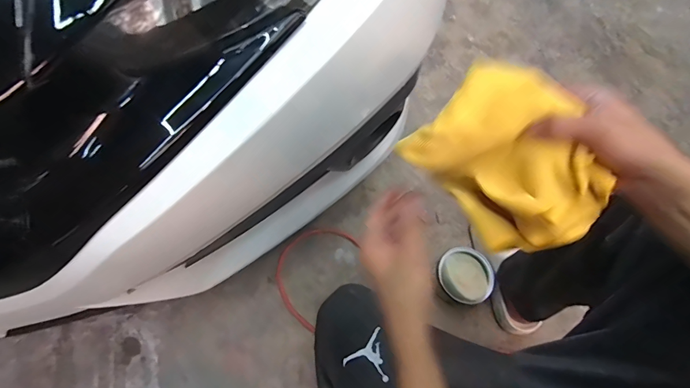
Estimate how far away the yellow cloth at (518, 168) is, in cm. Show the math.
Endpoints: (454, 92), (590, 228)
Actual size ≈ 17.7 cm
Size in the image = √((590 - 454)² + (228 - 92)²) = 192 px
Focal length ≈ 390 px
Depth = focal length × actual size / size in the image = 390 × 17.7 / 192 = 36.0 cm
